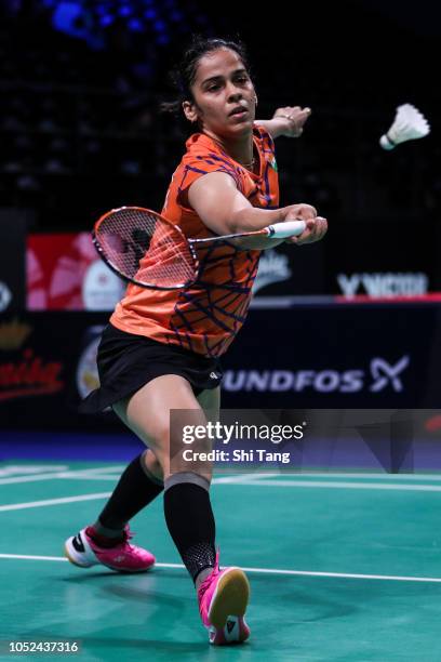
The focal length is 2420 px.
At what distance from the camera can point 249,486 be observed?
1279 centimetres

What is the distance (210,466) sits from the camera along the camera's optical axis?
702cm

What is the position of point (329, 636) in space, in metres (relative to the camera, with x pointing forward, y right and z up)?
(6.67, 0.30, -0.84)

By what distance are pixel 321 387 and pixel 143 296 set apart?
8756 mm

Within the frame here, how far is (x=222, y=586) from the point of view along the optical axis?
6.27 metres

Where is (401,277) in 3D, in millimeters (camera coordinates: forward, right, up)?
(24656, 1841, 544)

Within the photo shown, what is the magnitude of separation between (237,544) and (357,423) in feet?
16.4

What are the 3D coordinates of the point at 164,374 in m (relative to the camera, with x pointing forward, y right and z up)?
(7.05, -0.16, -0.13)

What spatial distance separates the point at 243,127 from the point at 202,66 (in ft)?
0.76

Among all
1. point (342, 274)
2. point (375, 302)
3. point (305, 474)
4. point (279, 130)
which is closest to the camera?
point (279, 130)

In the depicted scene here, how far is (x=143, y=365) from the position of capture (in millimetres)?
7145

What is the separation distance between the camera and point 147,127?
2794 centimetres

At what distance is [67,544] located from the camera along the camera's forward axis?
8.64 metres

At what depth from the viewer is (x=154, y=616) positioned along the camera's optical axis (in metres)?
7.26

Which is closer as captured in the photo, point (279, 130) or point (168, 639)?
point (168, 639)

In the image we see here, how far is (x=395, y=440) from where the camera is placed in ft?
34.0

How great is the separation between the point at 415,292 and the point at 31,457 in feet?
31.4

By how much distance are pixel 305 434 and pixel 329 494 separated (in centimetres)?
259

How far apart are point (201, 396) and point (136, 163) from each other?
19763 millimetres

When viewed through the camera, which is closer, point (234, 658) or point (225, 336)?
point (234, 658)

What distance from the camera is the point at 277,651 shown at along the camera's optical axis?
6355 mm

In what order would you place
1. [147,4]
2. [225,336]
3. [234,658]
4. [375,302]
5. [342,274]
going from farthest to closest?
1. [147,4]
2. [342,274]
3. [375,302]
4. [225,336]
5. [234,658]

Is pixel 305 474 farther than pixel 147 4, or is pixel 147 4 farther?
pixel 147 4
